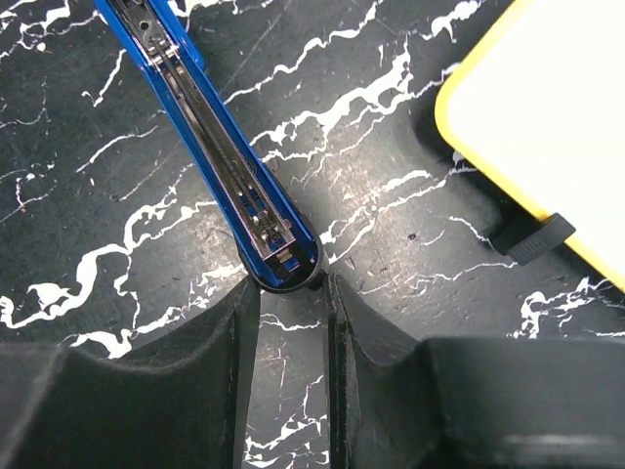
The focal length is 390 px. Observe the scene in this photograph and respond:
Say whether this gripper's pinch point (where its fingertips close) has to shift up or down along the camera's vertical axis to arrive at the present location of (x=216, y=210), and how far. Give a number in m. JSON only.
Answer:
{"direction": "up", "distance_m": 0.033}

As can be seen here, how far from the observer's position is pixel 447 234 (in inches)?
8.75

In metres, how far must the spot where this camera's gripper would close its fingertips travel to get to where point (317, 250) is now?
0.02

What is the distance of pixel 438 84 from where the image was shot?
21.5 cm

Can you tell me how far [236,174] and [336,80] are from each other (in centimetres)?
8.9

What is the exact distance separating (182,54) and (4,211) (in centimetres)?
14.2

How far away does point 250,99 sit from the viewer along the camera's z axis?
0.22m

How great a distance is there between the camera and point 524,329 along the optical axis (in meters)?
0.23

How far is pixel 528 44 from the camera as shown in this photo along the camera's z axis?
0.16 meters

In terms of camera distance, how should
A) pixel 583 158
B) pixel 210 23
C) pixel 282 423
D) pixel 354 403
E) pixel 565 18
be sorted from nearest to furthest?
pixel 354 403 < pixel 565 18 < pixel 583 158 < pixel 210 23 < pixel 282 423

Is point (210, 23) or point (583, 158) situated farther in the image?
point (210, 23)

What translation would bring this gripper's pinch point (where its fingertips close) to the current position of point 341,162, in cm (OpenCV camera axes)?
(2.4, -6.0, 7.0)

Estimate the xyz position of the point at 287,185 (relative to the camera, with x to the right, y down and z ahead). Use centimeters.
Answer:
(-1.5, -3.0, 22.0)

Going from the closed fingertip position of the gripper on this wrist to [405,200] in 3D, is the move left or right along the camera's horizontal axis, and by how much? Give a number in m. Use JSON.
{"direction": "right", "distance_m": 0.061}

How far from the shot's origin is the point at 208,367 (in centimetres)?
6.2

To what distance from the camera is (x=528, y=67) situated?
162 millimetres

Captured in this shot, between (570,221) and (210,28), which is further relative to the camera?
(210,28)

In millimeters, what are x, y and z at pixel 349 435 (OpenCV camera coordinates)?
(6, 35, 68)

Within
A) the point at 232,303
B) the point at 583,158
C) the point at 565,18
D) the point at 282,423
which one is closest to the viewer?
the point at 232,303

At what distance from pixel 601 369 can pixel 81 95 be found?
259mm

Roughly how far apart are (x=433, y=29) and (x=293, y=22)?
0.08 m

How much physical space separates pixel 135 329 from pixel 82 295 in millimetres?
37

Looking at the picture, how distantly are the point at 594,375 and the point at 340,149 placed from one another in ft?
0.64

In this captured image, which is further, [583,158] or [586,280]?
[586,280]

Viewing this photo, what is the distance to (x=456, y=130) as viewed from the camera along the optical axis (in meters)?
0.18

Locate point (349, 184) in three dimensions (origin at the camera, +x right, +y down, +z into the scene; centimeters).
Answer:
(2.1, -3.1, 22.0)

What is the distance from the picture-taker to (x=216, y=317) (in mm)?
96
